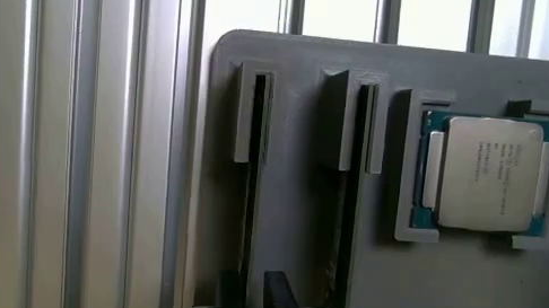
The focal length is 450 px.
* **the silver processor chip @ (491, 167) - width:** 38 mm
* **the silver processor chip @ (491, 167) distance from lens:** 165 mm
